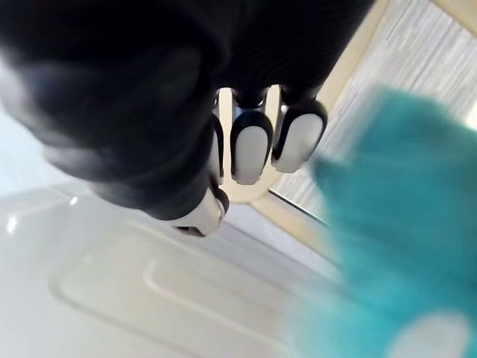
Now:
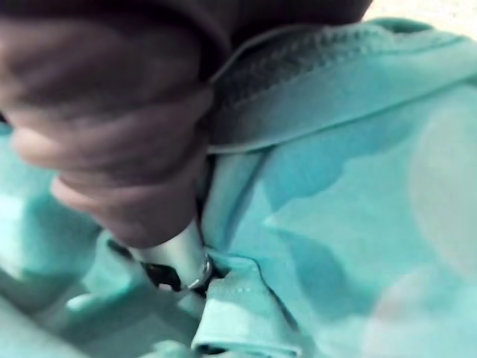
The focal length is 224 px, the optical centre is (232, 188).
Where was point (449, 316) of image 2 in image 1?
out of view
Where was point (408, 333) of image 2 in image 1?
out of view
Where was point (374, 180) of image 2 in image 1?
out of view
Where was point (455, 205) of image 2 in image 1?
out of view
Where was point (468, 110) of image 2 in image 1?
out of view
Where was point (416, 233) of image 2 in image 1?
out of view
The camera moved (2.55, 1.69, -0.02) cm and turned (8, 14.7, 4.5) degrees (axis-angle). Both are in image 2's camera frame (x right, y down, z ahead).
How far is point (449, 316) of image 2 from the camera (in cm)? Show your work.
In image 1: out of view, so can't triangulate
Depth by eye ≈ 7.2 cm
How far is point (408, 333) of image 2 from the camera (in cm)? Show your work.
In image 1: out of view, so can't triangulate
Depth by eye ≈ 7.5 cm
